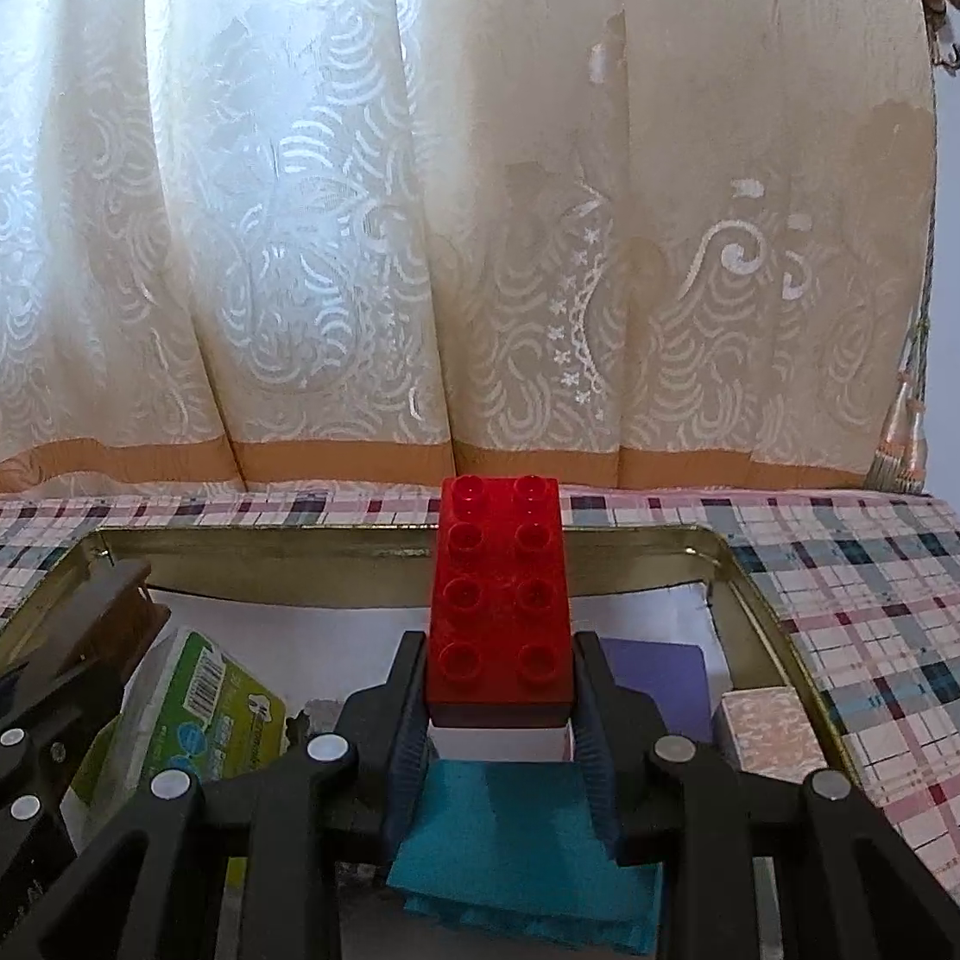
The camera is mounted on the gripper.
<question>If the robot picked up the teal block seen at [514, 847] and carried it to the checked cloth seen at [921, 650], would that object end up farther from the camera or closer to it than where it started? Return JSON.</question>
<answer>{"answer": "farther"}</answer>
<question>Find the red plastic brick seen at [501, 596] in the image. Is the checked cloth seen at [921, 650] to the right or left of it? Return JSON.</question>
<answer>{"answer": "right"}</answer>
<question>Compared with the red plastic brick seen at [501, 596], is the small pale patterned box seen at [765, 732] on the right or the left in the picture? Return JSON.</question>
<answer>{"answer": "right"}</answer>
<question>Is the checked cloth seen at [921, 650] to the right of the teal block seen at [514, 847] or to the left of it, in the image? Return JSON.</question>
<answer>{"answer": "right"}</answer>
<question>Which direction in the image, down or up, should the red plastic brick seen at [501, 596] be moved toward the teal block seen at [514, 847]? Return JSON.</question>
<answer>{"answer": "down"}</answer>
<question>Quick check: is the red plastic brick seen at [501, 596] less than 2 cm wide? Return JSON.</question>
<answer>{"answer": false}</answer>
